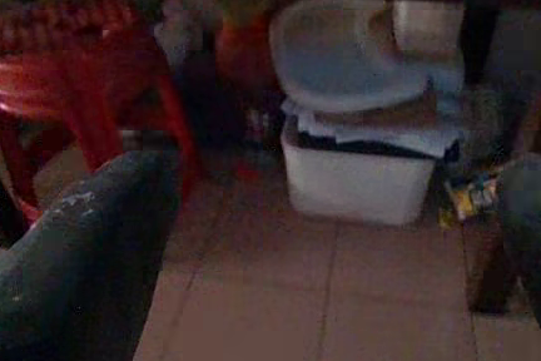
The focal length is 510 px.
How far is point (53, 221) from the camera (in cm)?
6.9
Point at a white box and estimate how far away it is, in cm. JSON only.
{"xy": [380, 188], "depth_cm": 102.8}
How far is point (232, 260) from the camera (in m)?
1.026
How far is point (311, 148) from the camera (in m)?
0.982
